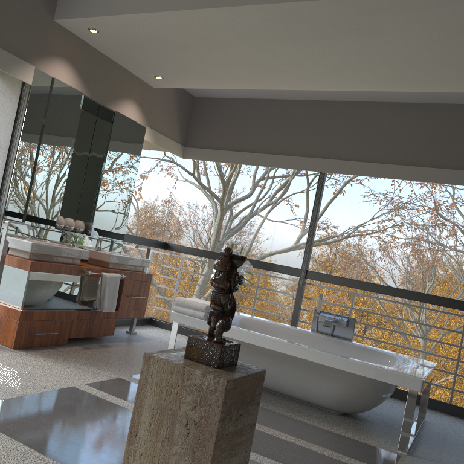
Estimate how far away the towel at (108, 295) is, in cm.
504.0
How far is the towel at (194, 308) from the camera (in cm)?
458.4
